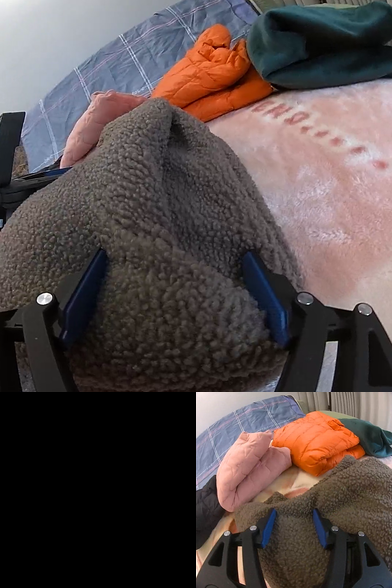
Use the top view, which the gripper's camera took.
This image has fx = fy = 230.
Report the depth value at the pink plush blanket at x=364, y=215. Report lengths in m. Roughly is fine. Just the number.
0.12

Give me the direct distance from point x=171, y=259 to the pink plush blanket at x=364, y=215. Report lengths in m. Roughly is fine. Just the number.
0.13

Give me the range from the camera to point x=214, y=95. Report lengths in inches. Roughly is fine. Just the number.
13

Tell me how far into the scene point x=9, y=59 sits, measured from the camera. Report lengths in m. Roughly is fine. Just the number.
0.89

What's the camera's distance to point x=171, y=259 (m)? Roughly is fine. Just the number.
0.09

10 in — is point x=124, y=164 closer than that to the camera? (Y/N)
Y.

